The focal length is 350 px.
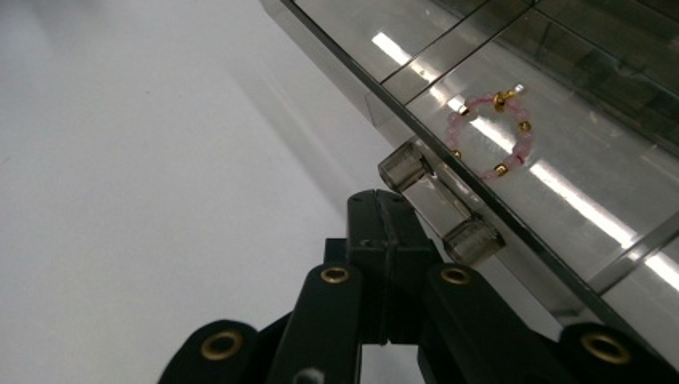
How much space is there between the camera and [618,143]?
126 millimetres

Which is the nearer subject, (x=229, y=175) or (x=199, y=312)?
(x=199, y=312)

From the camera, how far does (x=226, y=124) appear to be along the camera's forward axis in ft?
0.56

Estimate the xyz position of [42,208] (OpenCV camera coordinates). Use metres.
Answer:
(-0.152, 0.009, 0.177)

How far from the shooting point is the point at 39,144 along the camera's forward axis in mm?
197

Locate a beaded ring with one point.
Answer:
(490, 135)

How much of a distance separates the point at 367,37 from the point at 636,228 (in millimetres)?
136

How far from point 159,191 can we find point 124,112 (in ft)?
0.20

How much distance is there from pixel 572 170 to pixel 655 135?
0.03 m

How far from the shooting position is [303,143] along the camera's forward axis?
0.515ft

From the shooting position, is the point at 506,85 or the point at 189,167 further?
the point at 189,167

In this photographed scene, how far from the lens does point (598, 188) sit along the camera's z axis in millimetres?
121

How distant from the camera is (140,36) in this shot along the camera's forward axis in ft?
0.71

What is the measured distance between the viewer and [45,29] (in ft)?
0.80

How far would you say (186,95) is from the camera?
7.33 inches

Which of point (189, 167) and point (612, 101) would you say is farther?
point (189, 167)

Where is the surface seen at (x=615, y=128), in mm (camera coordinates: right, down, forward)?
(103, -23, 128)

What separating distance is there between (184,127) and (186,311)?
0.09 meters
